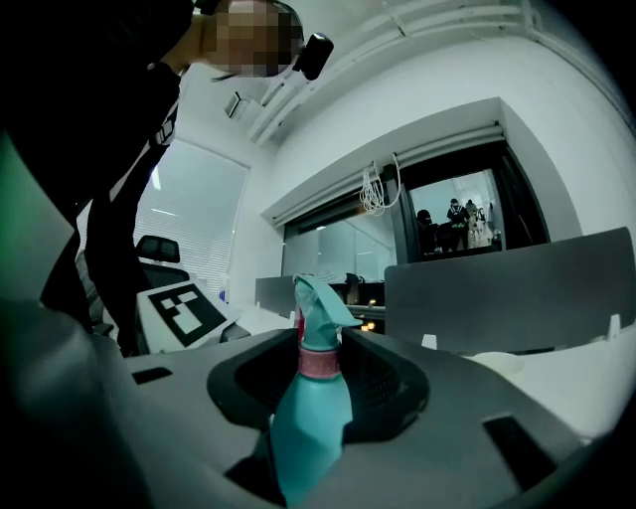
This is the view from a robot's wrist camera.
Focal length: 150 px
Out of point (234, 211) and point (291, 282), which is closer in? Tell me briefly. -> Should be point (291, 282).
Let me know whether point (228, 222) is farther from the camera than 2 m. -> no
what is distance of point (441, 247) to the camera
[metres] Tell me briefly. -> Maybe 0.794 m.
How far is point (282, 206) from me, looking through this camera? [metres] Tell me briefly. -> Maybe 1.489 m.
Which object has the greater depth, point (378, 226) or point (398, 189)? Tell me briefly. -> Point (378, 226).
